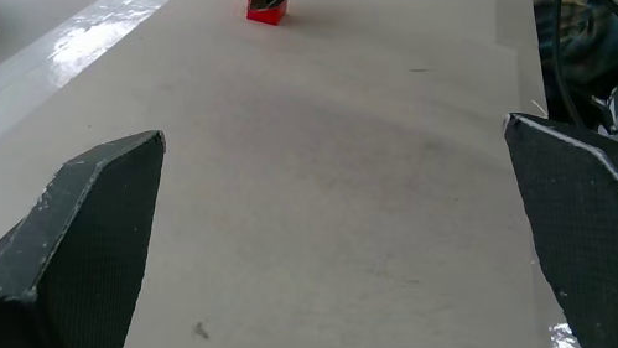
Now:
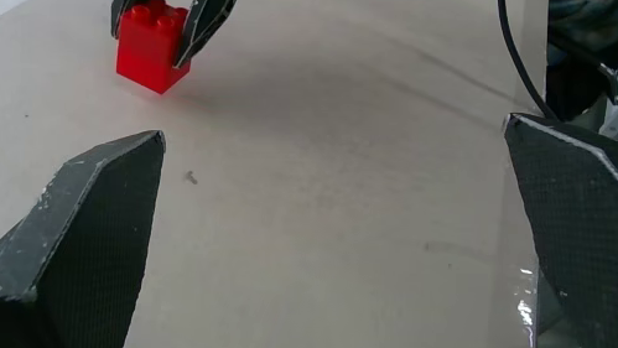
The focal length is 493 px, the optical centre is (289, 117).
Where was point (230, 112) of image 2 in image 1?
[238, 242]
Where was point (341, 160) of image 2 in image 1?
[363, 286]
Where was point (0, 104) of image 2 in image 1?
out of view
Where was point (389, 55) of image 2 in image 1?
[394, 147]
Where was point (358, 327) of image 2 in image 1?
out of view
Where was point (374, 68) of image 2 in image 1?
[382, 166]
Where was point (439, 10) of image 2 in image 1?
[436, 87]
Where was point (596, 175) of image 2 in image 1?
on the gripper
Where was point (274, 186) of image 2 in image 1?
[296, 331]
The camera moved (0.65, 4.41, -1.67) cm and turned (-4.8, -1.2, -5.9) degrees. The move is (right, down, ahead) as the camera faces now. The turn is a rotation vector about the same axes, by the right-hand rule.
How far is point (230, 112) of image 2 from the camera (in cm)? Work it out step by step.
Match in image 1: (238, 242)
Lens distortion: small
Corrected for the turn = (238, 242) rotated by (4.8, 1.2, 5.9) degrees = (239, 193)
Parallax in y = 193 - 112 = 81 px
Pixels from centre = 193 - 117 = 76 px
Depth = (focal length * move down - pixels from centre * move ahead) / parallax = (493 * 4.41 - 76 * (-1.67)) / 81 = (2174.13 - (-126.92)) / 81 = 2301.05 / 81 = 28.4 cm
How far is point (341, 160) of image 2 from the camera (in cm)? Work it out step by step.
Match in image 1: (363, 286)
Lens distortion: small
Corrected for the turn = (363, 286) rotated by (4.8, 1.2, 5.9) degrees = (356, 249)
Parallax in y = 249 - 160 = 89 px
Pixels from centre = 249 - 117 = 132 px
Depth = (focal length * move down - pixels from centre * move ahead) / parallax = (493 * 4.41 - 132 * (-1.67)) / 89 = (2174.13 - (-220.44)) / 89 = 2394.57 / 89 = 26.9 cm
